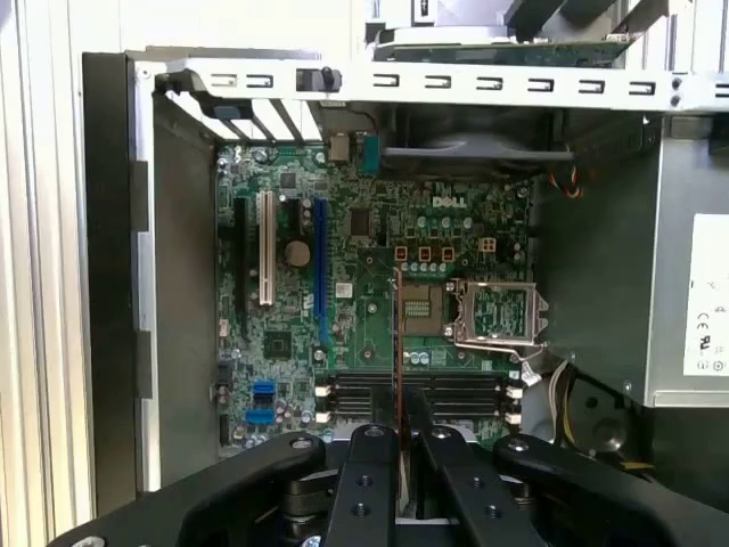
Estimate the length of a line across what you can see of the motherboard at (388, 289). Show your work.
Actual size ≈ 24.1 cm
Edge pixels: (217, 296), (529, 285)
Size in pixels = √((529 − 217)² + (296 − 285)²) = 312 px
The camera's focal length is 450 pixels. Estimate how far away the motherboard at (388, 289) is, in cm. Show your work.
Depth = focal length × actual size / size in pixels = 450 × 24.1 / 312 = 34.8 cm
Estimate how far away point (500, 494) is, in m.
0.085
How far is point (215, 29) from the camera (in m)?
0.350
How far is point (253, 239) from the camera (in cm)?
35.0
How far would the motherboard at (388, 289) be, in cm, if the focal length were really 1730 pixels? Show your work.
Depth = focal length × actual size / size in pixels = 1730 × 24.1 / 312 = 133.6 cm
